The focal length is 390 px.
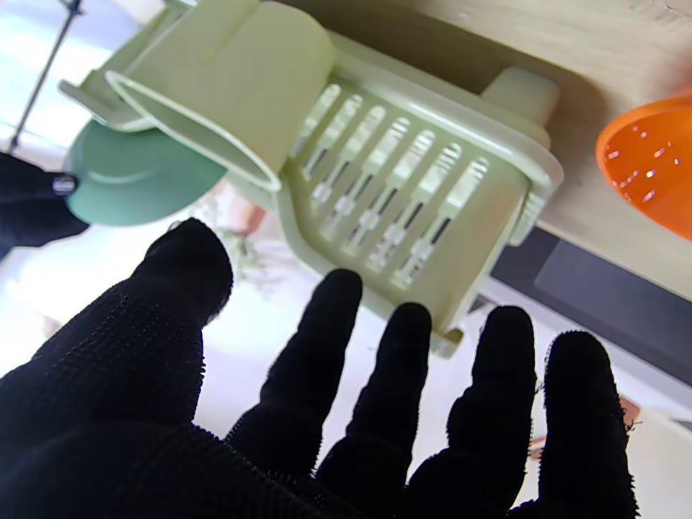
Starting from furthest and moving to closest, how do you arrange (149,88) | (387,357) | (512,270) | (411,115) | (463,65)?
(512,270)
(463,65)
(411,115)
(149,88)
(387,357)

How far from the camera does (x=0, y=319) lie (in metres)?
1.02

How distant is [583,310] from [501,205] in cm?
43.3

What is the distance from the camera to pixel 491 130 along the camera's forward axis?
247mm

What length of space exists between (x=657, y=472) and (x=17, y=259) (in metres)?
1.41

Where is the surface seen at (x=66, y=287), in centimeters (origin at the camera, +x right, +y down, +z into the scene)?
(-68.8, 6.9, 96.3)

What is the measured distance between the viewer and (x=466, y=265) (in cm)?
25.7

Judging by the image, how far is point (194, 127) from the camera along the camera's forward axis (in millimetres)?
286

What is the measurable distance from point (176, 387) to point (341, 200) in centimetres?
21.9

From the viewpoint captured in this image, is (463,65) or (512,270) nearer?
(463,65)

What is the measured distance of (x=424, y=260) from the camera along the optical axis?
255mm

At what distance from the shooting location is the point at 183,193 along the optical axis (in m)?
0.34

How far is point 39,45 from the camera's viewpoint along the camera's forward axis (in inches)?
83.12

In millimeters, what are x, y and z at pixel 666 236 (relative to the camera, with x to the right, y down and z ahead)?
(293, -21, 360)

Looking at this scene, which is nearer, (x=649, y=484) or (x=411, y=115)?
(x=411, y=115)

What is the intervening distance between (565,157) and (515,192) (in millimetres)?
122

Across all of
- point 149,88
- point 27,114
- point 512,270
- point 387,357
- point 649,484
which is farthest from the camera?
point 27,114

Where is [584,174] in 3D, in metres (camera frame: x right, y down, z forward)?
(0.211, -0.075, 0.350)

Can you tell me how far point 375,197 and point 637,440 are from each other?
53.6 centimetres

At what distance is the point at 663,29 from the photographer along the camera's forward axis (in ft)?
0.60

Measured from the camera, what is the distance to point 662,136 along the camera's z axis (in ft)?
0.67

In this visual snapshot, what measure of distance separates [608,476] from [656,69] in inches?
8.41

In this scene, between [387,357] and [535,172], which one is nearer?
[387,357]
